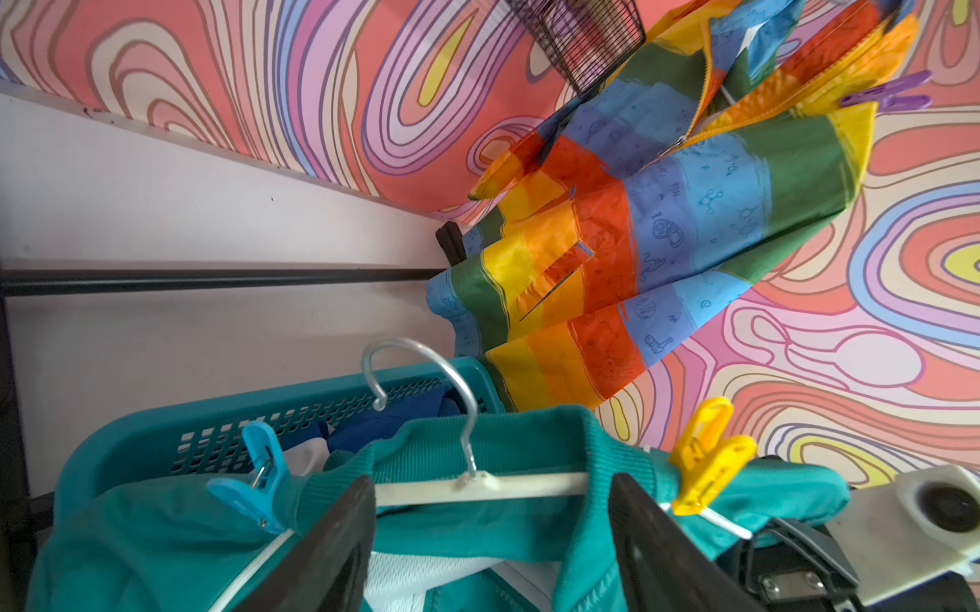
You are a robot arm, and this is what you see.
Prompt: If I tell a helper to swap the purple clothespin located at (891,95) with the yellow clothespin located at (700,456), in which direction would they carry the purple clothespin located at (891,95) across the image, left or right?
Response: left

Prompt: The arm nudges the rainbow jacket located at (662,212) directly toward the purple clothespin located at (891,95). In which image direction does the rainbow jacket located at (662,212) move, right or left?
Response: right

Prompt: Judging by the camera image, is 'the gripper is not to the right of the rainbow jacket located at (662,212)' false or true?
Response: true

